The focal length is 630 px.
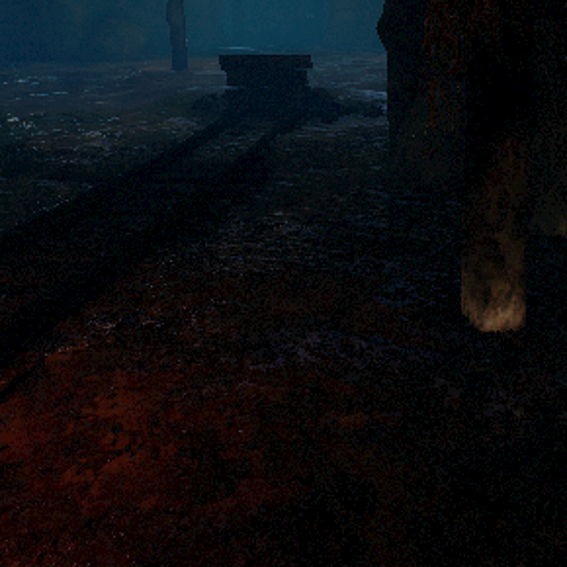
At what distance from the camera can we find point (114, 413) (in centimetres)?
237

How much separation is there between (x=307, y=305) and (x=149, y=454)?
3.10 feet

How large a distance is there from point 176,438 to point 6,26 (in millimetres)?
20661

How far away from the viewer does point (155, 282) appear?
3143 mm

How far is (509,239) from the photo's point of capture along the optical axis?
2.56 m

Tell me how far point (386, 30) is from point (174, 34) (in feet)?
41.9

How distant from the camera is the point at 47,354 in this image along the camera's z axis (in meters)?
2.75

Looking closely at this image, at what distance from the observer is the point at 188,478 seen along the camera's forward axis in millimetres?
2120

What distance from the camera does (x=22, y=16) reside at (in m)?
20.6

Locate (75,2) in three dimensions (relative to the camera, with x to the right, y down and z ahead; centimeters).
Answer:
(-682, -942, 2105)

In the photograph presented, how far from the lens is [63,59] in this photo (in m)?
20.4

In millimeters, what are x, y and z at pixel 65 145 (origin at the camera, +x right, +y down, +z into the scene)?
(-2010, -1372, 6320)

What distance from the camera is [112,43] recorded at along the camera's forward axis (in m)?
20.7

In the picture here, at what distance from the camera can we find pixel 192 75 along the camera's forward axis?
1331 cm

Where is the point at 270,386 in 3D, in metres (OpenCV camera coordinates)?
(-0.02, 0.33, 2.33)

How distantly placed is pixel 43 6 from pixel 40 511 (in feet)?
67.6
